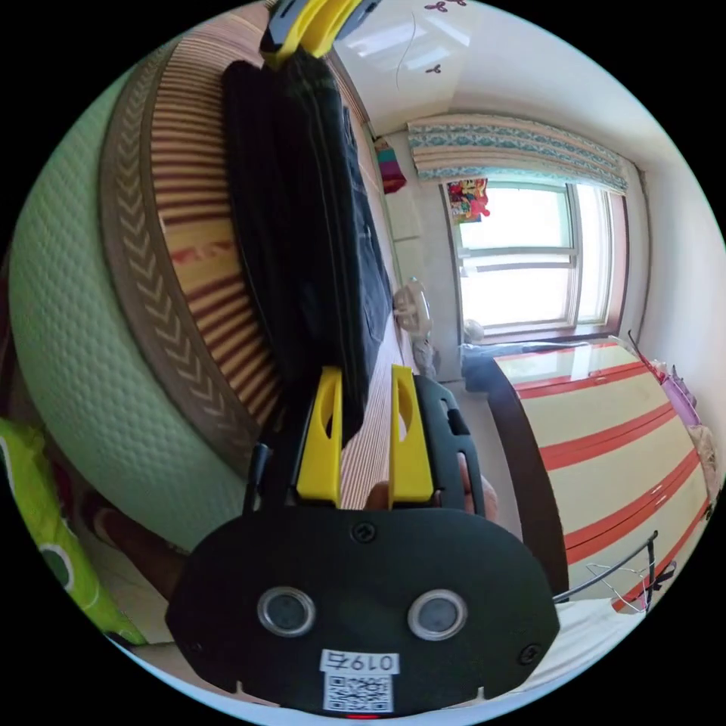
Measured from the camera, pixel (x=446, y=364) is 296 centimetres away.
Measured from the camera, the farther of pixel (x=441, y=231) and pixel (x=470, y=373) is pixel (x=470, y=373).
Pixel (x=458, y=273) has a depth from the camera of 228 centimetres.
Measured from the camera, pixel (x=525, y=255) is 218 centimetres away.
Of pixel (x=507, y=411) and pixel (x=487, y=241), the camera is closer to pixel (x=507, y=411).
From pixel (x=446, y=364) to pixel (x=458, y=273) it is 127 centimetres.
